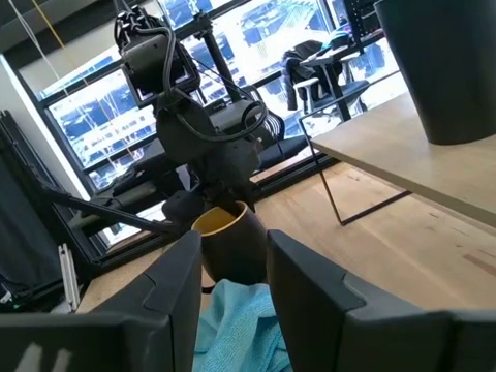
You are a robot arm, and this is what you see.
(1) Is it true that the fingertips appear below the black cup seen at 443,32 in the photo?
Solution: Yep.
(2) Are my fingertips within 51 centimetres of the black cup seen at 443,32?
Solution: Yep.
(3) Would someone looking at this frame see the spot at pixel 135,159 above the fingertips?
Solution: Yep.
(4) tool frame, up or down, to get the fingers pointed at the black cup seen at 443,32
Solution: Up.
